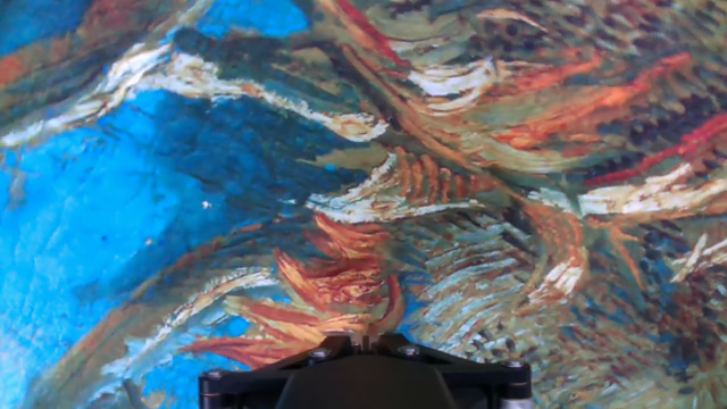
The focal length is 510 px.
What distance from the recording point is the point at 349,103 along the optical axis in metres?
0.264

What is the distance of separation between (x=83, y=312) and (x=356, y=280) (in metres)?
0.147

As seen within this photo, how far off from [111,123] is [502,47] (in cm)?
20.1

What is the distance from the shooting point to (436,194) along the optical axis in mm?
274

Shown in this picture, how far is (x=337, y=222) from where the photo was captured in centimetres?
27.4

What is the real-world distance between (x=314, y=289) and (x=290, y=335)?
0.097ft

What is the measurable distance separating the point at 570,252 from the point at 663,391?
105 mm

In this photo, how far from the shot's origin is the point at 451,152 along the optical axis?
0.880 ft

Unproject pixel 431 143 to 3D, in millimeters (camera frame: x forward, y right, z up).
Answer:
(268, 33, 36)

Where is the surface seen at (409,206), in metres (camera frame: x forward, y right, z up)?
(0.275, 0.022, 0.003)

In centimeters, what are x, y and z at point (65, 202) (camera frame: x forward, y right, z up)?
(26.4, -15.5, 0.5)

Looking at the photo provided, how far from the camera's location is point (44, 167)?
0.261 m

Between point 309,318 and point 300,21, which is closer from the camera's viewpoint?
point 300,21

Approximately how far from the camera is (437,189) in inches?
10.78

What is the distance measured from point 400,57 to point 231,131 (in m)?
0.094

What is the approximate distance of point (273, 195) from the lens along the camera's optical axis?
270mm

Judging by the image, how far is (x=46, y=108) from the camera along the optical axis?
256 mm

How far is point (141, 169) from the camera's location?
26.3 centimetres

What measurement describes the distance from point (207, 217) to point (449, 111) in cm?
13.7
